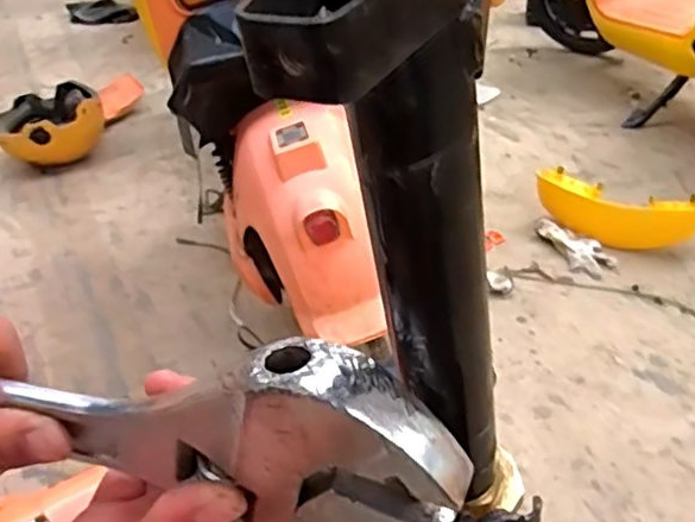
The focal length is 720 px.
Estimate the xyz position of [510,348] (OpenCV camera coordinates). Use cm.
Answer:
(26.9, 14.5, 118.8)

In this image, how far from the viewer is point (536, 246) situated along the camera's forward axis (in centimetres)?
144.5

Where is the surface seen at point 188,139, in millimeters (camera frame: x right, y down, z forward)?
(-224, -171, 1023)

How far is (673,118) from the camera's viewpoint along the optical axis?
2.004 metres

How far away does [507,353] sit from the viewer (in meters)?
1.183

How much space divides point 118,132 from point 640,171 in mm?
1367

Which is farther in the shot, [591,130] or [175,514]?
[591,130]

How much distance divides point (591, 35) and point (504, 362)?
1.857m

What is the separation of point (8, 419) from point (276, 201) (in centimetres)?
60.6

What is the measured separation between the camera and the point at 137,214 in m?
1.518

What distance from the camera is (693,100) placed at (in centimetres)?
209.5

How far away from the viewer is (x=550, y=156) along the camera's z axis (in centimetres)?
182.3

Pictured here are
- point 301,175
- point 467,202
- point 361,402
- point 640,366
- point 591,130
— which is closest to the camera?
point 467,202

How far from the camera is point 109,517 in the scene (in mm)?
285

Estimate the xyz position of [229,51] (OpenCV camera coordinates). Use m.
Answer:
(-0.148, -0.264, 0.914)

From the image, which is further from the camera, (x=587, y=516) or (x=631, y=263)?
(x=631, y=263)

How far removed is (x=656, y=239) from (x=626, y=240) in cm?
5.4

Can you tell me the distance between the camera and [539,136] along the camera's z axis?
193.4 centimetres

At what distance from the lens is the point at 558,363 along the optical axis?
3.757 feet

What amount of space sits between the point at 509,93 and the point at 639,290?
1090 millimetres

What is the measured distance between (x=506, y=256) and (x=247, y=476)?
1.213 metres

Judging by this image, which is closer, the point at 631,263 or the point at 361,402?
the point at 361,402

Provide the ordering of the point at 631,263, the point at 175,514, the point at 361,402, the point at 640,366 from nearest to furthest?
the point at 361,402 → the point at 175,514 → the point at 640,366 → the point at 631,263
